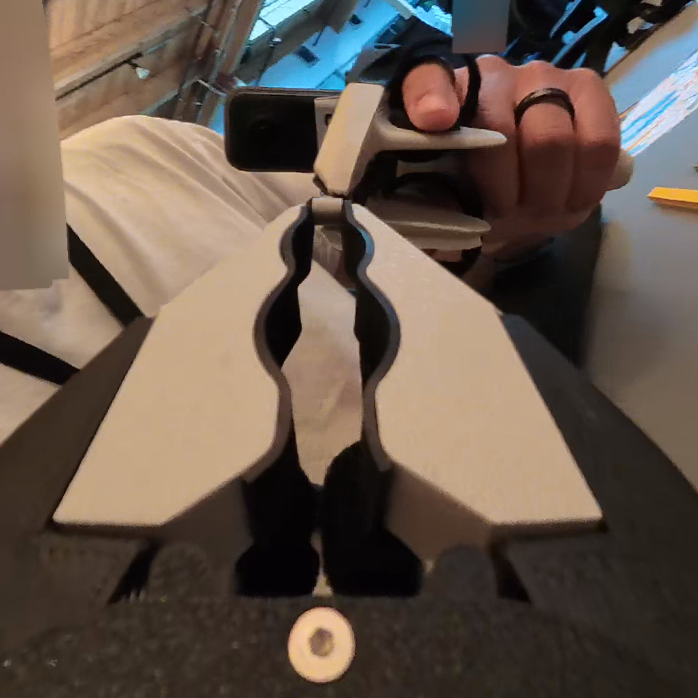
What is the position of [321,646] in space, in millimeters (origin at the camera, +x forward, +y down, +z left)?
(58, 27, 3)

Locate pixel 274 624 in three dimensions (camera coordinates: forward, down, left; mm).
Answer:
(55, 25, 7)

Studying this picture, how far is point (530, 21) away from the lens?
9.381 feet

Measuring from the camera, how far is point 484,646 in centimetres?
5.5

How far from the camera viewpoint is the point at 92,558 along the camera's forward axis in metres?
0.064

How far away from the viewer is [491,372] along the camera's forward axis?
8.6cm

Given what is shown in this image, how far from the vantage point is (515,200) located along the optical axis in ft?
0.746

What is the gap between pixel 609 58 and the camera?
678mm

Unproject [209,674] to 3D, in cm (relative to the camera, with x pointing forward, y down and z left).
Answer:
(5.2, 2.7, 1.2)

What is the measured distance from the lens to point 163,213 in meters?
0.374

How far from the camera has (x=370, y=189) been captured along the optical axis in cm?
21.3

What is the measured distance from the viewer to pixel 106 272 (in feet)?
1.094
